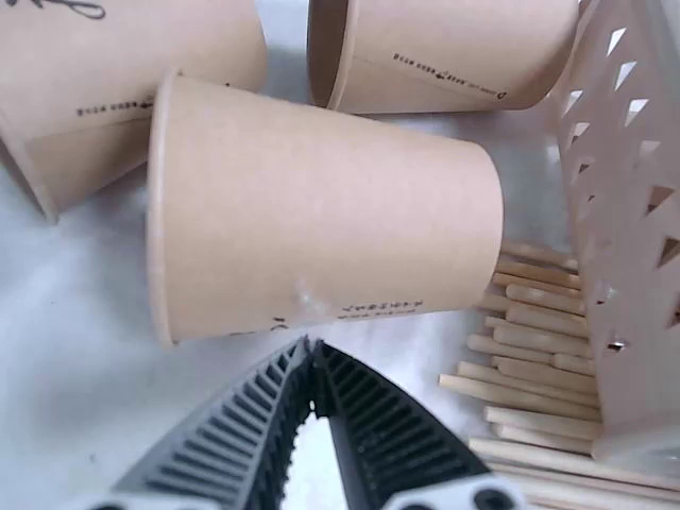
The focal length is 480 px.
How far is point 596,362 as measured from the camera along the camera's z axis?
0.148m

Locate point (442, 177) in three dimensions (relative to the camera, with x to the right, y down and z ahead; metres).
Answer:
(0.026, -0.020, 0.121)

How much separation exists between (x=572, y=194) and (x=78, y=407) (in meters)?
0.179

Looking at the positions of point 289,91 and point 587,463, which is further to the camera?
point 289,91

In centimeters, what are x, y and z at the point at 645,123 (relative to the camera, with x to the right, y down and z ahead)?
(8.6, -3.7, 13.5)

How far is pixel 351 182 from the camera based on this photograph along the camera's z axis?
0.113 metres

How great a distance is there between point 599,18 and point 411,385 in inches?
5.63

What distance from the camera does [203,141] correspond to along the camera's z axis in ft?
0.334

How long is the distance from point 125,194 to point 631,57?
17.2cm

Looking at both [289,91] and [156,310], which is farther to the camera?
[289,91]

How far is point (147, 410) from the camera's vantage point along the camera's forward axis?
0.471 ft

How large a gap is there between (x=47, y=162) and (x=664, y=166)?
15.9 cm

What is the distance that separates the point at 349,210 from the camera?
0.112 m

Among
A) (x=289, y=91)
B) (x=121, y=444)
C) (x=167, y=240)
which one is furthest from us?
(x=289, y=91)

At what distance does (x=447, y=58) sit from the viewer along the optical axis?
15.9 cm

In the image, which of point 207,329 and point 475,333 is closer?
point 207,329

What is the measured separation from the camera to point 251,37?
0.515 ft

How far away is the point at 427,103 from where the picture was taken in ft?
0.587

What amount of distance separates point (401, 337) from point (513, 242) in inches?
2.21

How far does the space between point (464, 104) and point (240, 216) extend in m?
0.117

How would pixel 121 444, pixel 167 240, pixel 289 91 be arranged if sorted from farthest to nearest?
pixel 289 91
pixel 121 444
pixel 167 240

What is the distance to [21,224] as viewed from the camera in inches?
6.47

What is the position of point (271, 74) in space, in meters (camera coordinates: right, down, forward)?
(-0.029, -0.075, 0.201)
